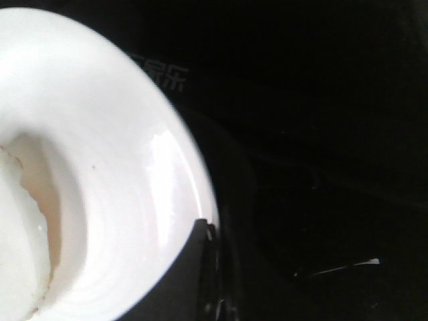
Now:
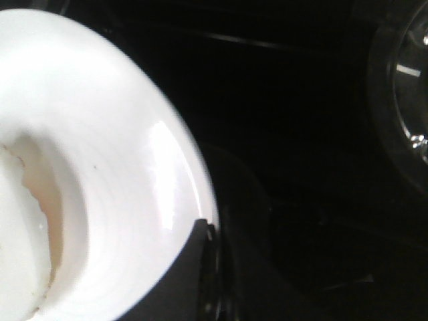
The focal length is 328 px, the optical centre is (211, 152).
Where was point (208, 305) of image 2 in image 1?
on the gripper
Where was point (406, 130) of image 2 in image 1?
out of view
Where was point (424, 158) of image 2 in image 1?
out of view
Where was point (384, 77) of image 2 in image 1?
out of view
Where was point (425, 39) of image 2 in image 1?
out of view
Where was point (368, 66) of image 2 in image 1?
out of view
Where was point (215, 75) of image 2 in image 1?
out of view
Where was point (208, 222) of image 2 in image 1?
on the gripper
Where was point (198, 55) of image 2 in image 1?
out of view
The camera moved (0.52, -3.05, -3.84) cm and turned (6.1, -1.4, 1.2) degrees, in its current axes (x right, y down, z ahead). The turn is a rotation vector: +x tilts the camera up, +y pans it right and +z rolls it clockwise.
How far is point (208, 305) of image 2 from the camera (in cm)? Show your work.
Match in image 1: it moves with the camera, so can't triangulate
Depth by eye ~ 7.2 cm
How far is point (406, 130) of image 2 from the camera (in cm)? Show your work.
Match in image 1: out of view, so can't triangulate
Depth by eye ~ 20.1 cm
